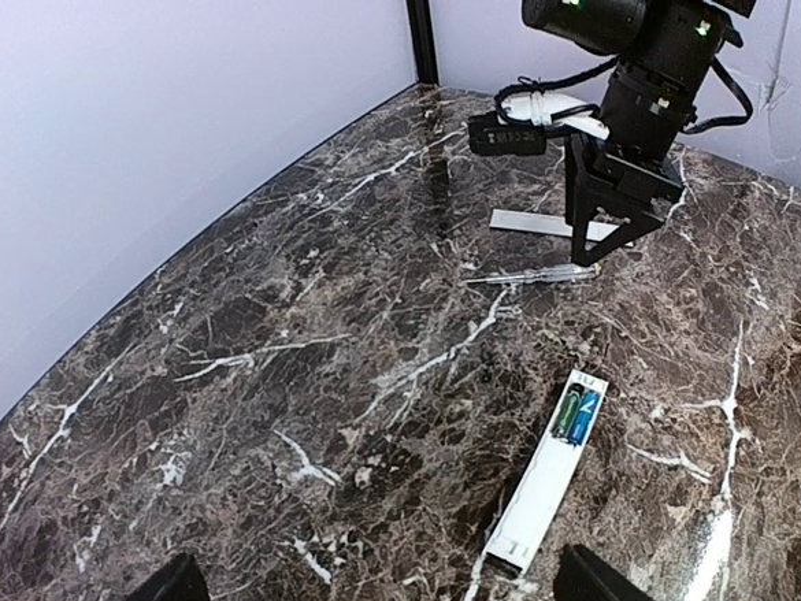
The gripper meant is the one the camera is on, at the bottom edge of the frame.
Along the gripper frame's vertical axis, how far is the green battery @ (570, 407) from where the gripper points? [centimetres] It's 8.4 cm down.
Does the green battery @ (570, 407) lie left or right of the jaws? Pretty sure it's right.
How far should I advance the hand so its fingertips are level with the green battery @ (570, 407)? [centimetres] 19.3 cm forward.
